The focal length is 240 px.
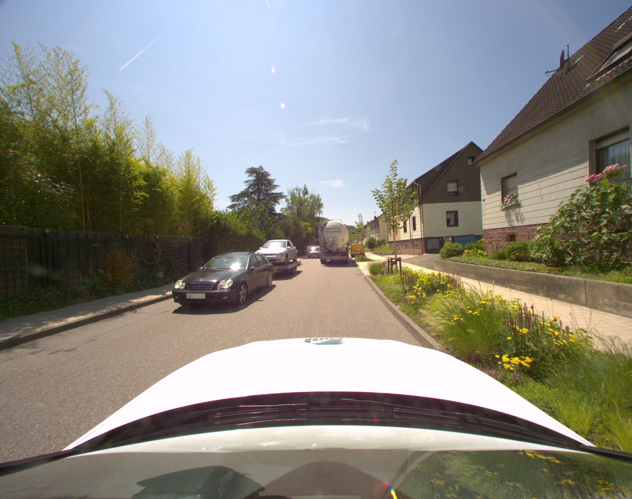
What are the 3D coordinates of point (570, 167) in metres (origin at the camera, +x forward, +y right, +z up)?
(7.89, 8.35, 2.65)

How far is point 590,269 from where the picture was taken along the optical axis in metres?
5.62

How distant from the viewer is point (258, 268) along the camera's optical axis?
7.72 meters

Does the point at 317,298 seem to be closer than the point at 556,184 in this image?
Yes

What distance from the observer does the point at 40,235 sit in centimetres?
587

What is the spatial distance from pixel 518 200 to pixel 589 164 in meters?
2.98

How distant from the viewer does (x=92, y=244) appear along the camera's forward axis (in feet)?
23.1

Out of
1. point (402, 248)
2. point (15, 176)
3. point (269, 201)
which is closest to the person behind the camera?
point (15, 176)

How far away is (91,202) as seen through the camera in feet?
23.5

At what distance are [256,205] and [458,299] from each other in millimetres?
43844

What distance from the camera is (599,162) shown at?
23.8 ft

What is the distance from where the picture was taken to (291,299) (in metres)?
7.01

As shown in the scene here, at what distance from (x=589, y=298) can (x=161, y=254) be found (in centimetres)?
1302

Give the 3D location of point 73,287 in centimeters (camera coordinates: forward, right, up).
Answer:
(649, -677, -107)

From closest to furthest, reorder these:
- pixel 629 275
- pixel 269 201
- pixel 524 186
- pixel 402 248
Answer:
pixel 629 275, pixel 524 186, pixel 402 248, pixel 269 201

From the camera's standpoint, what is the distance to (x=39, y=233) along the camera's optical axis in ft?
19.2

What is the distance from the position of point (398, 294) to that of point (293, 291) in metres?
3.70

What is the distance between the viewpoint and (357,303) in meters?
6.54

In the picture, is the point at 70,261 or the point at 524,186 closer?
the point at 70,261

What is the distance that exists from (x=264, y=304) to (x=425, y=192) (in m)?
20.8

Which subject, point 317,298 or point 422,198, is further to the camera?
point 422,198

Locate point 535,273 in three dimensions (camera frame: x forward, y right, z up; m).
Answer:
(6.20, 5.63, -0.66)

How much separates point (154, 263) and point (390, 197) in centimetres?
966
